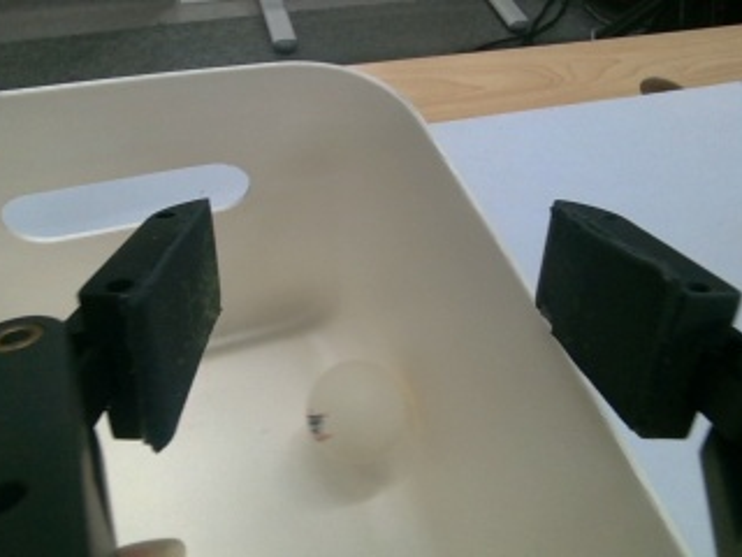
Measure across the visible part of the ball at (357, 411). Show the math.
Real span ≈ 4.3 cm
Edge pixels: (346, 455), (369, 365)
Apparent span = √((369 − 346)² + (455 − 365)²) = 93 px
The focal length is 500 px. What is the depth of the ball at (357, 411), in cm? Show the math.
Distance from the camera = focal length × real span / apparent span = 500 × 4.3 / 93 = 23.1 cm
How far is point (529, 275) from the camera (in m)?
0.308
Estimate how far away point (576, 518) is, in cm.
11.8
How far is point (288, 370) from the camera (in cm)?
25.4
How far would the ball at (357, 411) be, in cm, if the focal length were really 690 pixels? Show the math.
Distance from the camera = focal length × real span / apparent span = 690 × 4.3 / 93 = 31.9 cm
